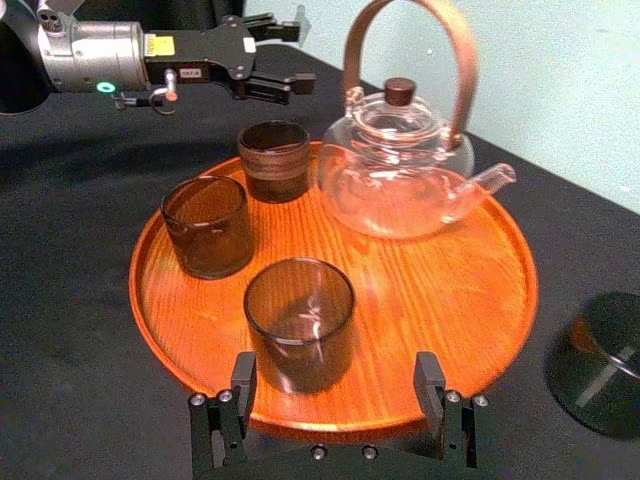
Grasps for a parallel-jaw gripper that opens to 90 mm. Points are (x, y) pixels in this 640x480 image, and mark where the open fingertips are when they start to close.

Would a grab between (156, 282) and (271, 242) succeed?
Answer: No

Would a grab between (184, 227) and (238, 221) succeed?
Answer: No

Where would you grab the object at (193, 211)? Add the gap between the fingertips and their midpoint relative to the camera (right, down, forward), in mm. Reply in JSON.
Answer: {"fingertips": [[157, 240], [262, 215]], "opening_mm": 87, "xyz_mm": [-92, -16, 325]}

